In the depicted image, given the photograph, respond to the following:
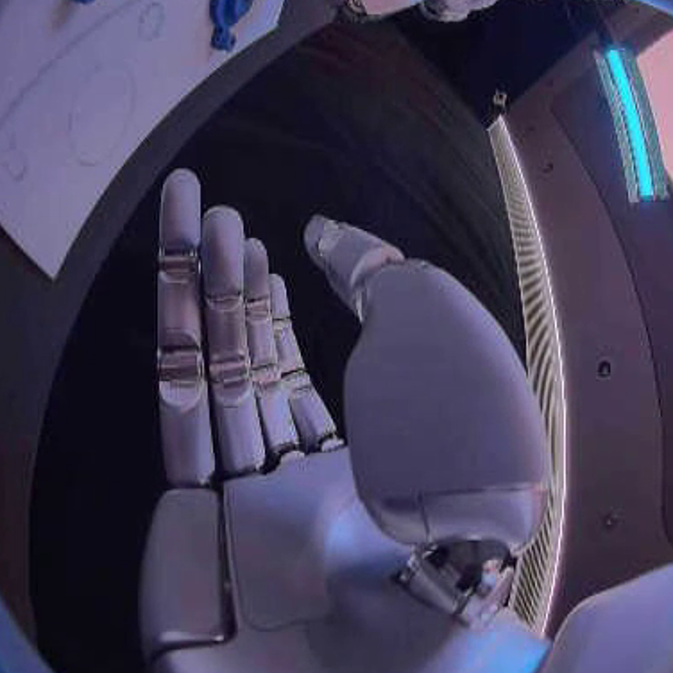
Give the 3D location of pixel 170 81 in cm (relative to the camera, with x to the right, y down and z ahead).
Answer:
(-15.2, -17.7, 13.5)

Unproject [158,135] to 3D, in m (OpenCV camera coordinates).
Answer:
(-0.180, -0.154, 0.166)

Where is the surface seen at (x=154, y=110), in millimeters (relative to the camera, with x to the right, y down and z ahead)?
(-166, -156, 140)

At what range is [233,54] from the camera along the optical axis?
0.199 meters

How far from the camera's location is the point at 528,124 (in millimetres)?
1698

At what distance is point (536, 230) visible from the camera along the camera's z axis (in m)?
1.592

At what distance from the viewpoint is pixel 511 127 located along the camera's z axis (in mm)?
1925

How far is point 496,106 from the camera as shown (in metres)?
2.019

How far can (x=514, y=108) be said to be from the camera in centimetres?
188.1

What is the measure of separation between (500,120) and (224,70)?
345.7 centimetres

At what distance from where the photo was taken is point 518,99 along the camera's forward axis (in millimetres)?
1831

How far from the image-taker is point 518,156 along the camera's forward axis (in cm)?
182.7

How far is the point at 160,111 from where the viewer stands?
0.148 meters
